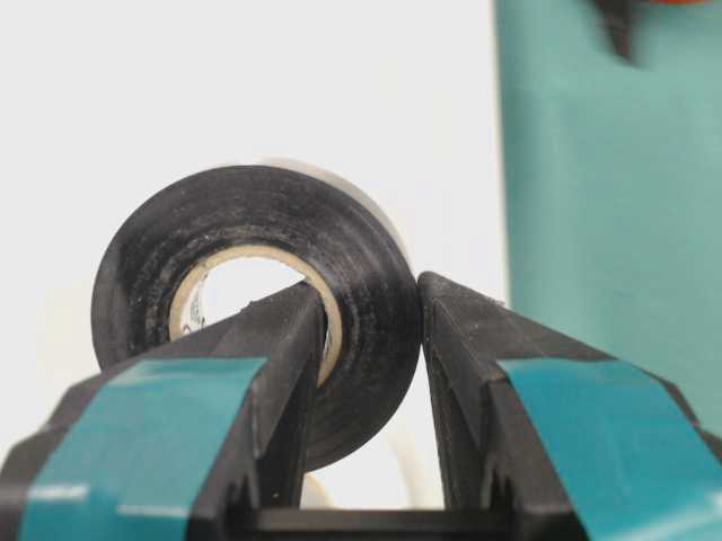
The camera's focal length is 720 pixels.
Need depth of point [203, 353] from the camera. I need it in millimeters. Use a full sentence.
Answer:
The distance between the lens and point [203, 353] is 106 millimeters.
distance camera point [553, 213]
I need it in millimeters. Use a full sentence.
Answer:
In camera coordinates, point [553, 213] has a depth of 232 millimeters.
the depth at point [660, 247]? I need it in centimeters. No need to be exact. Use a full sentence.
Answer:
The range from the camera to point [660, 247] is 23 centimeters.
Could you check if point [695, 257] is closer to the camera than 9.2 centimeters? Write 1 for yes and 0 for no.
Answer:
0
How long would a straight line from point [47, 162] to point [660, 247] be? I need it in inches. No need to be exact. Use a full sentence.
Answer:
Between point [47, 162] and point [660, 247], the distance is 8 inches.
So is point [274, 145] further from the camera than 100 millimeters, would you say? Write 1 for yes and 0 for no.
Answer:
1
